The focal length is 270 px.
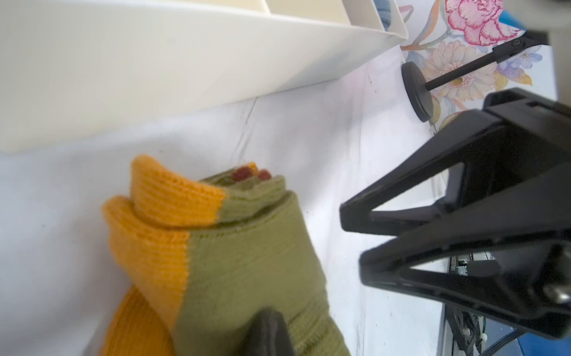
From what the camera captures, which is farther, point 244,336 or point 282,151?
point 282,151

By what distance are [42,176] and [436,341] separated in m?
0.374

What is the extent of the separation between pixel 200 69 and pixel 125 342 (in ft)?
0.288

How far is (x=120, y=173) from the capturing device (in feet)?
0.329

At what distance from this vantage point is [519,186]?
99 millimetres

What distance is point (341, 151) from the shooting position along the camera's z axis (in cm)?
24.8

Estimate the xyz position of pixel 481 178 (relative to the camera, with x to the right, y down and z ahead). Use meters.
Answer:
(0.094, 0.000, 0.135)

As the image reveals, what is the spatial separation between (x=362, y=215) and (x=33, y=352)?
132mm

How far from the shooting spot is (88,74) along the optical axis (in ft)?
0.192

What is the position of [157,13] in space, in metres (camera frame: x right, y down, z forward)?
(-0.026, -0.031, 0.051)

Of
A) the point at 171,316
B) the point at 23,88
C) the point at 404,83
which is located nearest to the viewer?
the point at 23,88

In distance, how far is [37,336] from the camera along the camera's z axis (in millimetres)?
73

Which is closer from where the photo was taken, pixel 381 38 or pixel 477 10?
pixel 381 38

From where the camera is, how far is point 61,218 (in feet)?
0.274

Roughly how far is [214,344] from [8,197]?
7.4 cm

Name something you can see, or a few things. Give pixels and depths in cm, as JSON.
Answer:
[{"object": "small black stand", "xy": [416, 86], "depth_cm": 50.7}, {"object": "white divided tray", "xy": [138, 61], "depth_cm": 6.5}]

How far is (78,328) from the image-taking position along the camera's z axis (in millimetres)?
80

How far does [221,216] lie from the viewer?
0.244 feet
